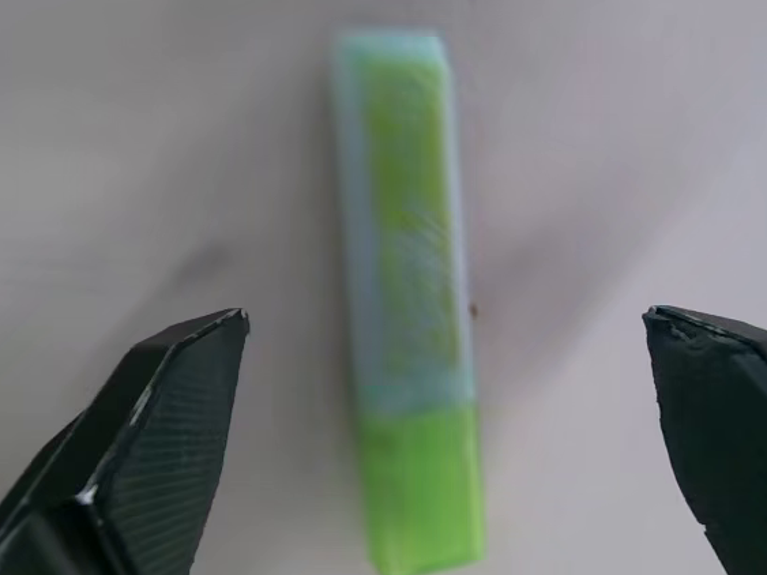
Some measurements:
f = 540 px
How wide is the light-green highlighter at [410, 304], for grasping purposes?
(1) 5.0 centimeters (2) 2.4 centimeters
2
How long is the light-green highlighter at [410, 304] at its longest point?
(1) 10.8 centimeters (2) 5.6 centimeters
1
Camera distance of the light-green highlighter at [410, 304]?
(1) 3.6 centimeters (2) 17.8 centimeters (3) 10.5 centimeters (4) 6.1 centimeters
3
